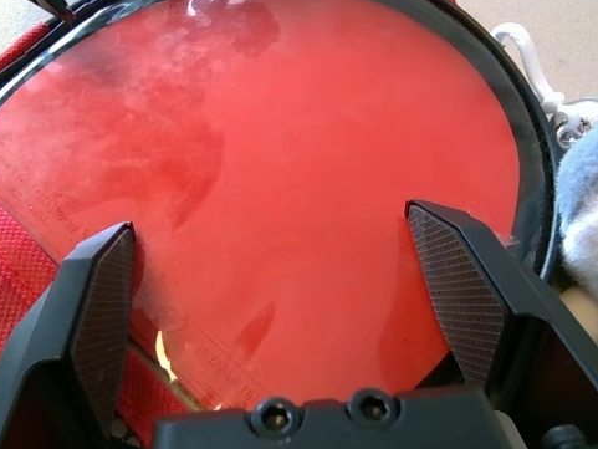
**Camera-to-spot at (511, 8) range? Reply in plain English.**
Looks like 0.192 meters.

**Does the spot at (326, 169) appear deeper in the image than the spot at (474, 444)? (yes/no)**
yes

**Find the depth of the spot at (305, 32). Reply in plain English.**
The depth is 0.152 meters.

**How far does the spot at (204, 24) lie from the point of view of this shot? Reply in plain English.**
About 0.151 meters from the camera.

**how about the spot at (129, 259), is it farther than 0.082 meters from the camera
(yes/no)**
yes

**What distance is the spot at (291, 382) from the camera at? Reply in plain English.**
I'd say 0.111 meters.

